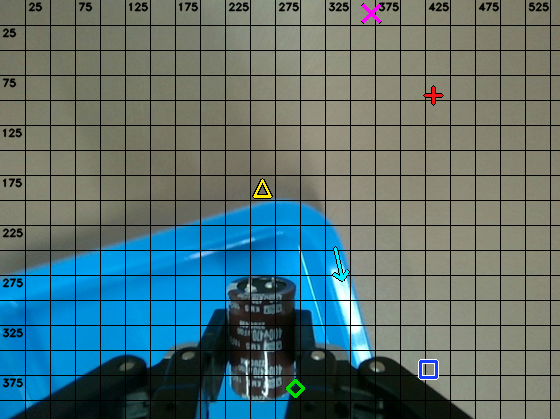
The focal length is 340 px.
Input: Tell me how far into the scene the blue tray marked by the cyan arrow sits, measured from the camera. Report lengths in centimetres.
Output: 19.2
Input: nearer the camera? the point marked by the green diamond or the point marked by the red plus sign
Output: point marked by the green diamond
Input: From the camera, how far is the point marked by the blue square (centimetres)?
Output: 23.3
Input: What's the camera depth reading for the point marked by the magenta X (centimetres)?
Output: 20.6
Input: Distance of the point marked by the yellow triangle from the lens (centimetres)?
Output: 22.0
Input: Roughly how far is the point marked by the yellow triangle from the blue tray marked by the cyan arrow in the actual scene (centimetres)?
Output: 7.6
